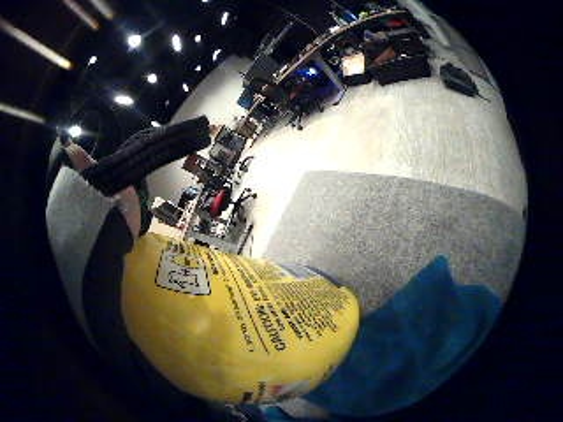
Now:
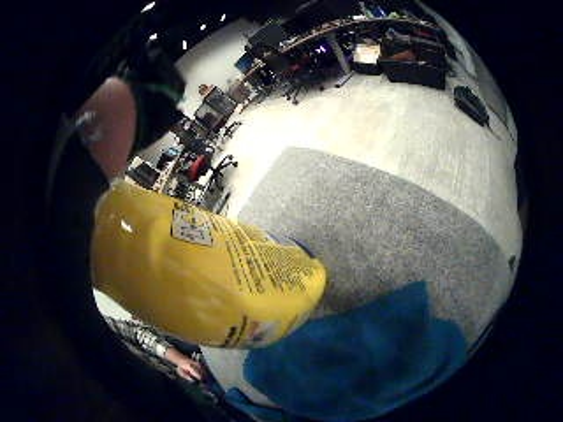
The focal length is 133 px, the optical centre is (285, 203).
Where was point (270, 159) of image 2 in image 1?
[286, 186]
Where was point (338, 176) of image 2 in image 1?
[355, 190]
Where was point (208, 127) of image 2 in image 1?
[223, 164]
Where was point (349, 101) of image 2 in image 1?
[349, 115]
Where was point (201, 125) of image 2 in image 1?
[217, 163]
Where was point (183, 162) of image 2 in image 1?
[204, 199]
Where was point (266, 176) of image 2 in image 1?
[291, 202]
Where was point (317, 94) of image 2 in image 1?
[318, 116]
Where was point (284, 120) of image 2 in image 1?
[294, 147]
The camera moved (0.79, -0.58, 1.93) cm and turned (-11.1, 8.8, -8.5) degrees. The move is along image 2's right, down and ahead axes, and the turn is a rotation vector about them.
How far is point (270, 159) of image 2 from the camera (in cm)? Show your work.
Match in image 1: (286, 186)
Lens distortion: small
Without the rotation = (286, 186) rotated by (11.1, -8.8, 8.5) degrees = (270, 157)
Disparity in y = 157 - 159 = -2 px, too small to triangulate
Depth by eye ≈ 136.1 cm
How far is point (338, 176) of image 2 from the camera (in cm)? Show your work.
Match in image 1: (355, 190)
Lens distortion: too large to triangulate
Depth by eye ≈ 12.9 cm
